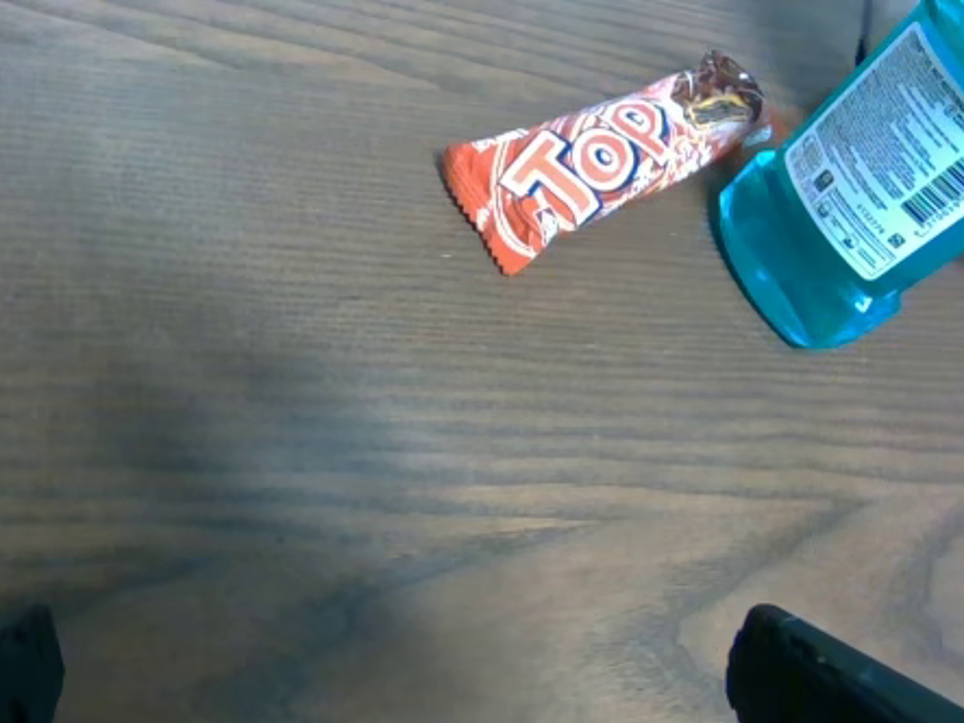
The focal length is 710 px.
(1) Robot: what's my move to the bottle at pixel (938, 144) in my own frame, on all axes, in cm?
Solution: Right by 16.3 cm, then up by 4.7 cm, then forward by 14.8 cm
